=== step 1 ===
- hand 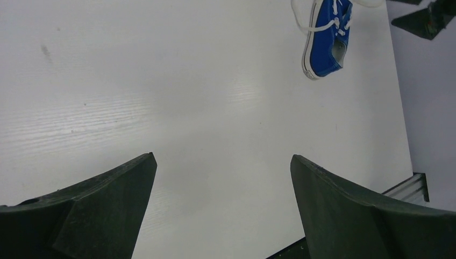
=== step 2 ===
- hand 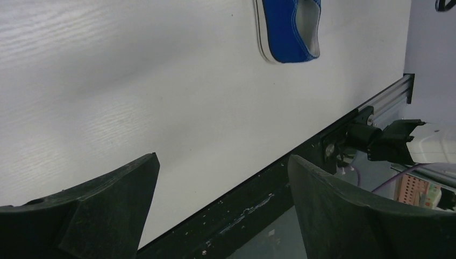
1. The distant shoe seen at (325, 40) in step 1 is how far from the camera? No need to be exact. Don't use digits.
Forty-nine centimetres.
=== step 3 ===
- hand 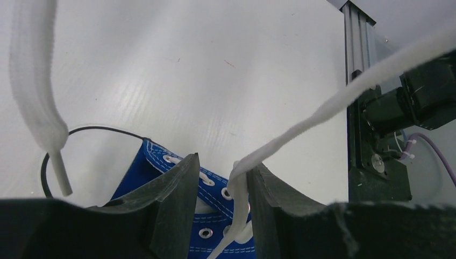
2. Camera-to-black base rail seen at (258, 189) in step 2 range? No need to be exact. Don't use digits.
Forty-five centimetres.
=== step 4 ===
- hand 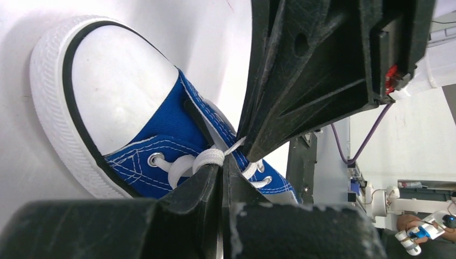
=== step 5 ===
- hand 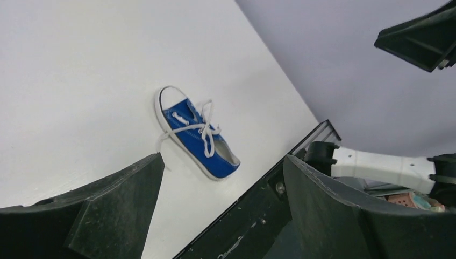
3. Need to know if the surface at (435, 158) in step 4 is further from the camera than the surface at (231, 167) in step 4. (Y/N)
Y.
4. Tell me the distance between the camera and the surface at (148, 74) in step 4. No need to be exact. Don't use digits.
Twelve centimetres.
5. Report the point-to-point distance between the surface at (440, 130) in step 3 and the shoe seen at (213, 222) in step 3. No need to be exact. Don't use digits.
Sixty-two centimetres.
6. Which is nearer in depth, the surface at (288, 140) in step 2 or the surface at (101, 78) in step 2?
The surface at (101, 78) in step 2.
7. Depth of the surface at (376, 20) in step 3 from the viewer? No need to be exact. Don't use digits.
Fifty-five centimetres.
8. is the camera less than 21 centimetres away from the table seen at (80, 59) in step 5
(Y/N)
N.
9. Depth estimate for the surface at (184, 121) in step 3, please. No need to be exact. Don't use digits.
Twenty-four centimetres.
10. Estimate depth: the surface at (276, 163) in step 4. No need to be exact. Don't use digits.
Thirty-four centimetres.
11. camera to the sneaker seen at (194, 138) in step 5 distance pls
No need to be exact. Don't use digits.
Fifty-one centimetres.
